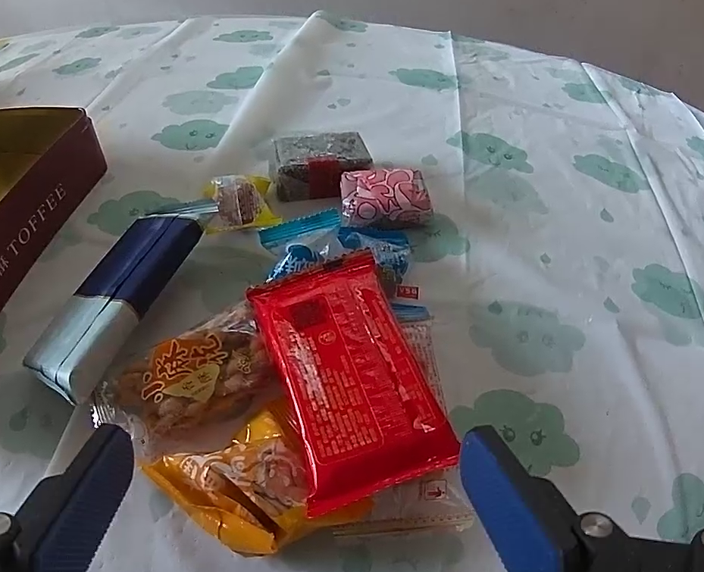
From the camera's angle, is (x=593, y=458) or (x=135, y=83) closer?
(x=593, y=458)

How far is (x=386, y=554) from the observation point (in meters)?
0.162

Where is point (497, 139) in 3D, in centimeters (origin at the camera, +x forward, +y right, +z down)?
(34.5, 11.7, -11.5)

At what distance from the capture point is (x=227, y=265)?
25.0 cm

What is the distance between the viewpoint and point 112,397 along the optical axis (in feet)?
0.600

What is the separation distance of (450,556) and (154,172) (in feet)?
0.971

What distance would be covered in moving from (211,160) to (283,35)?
0.249 metres

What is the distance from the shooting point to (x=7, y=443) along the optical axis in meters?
0.172

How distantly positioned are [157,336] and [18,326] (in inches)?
3.57

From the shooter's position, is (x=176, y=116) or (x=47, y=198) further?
(x=176, y=116)

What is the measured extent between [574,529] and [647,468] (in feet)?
0.535

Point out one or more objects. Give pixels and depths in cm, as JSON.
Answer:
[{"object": "pink patterned block", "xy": [386, 195], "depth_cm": 25.6}, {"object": "orange-yellow bag", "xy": [226, 487], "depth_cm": 15.0}, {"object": "navy-and-pale-blue pouch", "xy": [117, 304], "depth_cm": 19.2}, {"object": "red label", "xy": [320, 167], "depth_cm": 26.9}, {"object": "blue-wrapped sweet", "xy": [302, 247], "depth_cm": 22.3}, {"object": "red packet", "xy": [347, 372], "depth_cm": 17.8}]

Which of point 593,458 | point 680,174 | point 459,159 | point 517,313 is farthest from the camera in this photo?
point 680,174

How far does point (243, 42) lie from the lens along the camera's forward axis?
0.453 meters

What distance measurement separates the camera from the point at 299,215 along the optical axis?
27.7 cm

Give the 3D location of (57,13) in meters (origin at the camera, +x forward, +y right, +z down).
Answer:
(1.106, -0.924, -0.914)

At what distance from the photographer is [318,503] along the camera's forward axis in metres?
0.149

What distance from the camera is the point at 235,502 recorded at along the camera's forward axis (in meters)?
0.147
